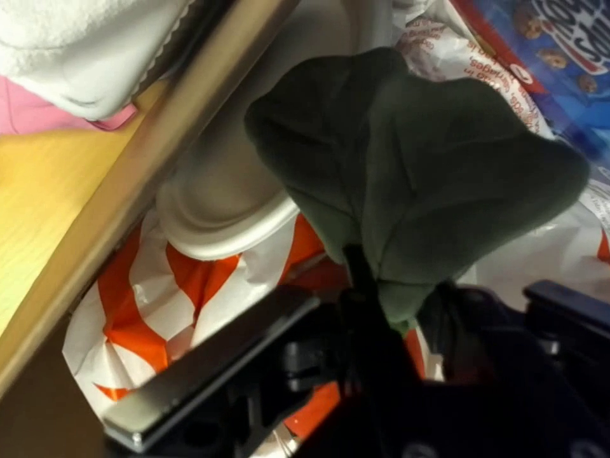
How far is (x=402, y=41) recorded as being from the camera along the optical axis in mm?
233

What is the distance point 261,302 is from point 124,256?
139 mm

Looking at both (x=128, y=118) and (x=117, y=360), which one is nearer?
(x=117, y=360)

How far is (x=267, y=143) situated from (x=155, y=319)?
0.098 metres

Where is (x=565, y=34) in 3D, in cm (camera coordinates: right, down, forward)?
(9.7, -7.3, 17.3)

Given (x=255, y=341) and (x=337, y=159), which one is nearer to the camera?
(x=255, y=341)

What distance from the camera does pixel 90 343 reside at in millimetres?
211

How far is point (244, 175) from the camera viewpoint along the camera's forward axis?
0.754 feet

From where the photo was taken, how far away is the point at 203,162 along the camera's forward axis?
0.828 ft

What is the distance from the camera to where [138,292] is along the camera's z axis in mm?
214

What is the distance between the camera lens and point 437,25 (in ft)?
0.775

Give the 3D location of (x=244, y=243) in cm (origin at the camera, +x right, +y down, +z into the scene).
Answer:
(-2.6, 0.6, 20.0)

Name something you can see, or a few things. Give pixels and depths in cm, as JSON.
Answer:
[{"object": "pale rimmed dish", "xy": [223, 207], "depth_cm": 22.7}]

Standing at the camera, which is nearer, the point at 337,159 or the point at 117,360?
the point at 337,159

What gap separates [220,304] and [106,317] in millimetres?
54

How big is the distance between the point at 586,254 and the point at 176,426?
0.739 feet

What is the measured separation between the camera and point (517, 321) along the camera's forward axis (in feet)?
0.396

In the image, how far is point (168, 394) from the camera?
3.43 inches
